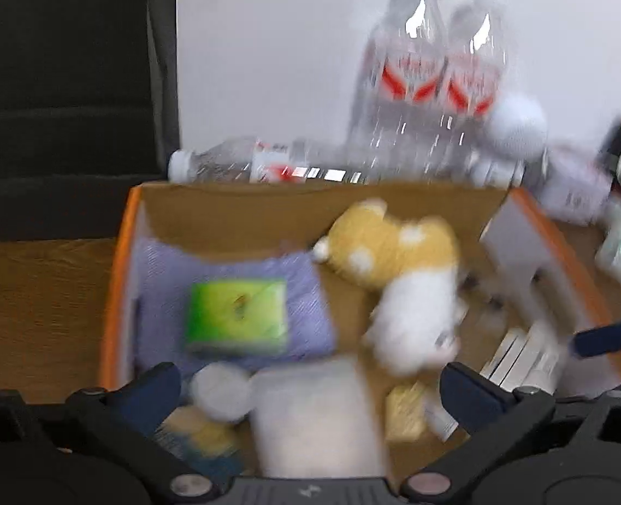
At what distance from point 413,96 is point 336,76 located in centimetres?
8.3

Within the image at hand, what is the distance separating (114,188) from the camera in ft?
0.97

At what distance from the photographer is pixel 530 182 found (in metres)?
0.46

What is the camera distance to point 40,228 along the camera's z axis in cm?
30.6

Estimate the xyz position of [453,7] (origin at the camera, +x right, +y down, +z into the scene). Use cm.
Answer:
(13.2, -23.0, 31.8)

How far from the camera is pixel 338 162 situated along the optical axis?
0.33 m

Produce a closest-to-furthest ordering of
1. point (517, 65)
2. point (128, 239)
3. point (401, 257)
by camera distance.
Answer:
1. point (128, 239)
2. point (401, 257)
3. point (517, 65)

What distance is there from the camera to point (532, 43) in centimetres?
35.7

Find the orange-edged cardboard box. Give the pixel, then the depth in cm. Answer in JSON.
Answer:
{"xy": [120, 281], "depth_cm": 21.7}

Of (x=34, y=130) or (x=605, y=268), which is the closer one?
(x=34, y=130)

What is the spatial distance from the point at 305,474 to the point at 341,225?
0.18 metres

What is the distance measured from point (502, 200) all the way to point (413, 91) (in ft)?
0.42

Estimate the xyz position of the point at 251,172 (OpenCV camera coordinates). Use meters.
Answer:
(-0.046, -0.062, 0.314)

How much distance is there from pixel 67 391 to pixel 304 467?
6.56 inches

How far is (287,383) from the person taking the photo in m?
0.21

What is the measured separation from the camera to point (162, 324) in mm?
249

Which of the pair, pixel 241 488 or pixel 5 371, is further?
pixel 5 371

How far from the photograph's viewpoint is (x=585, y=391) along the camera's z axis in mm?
244
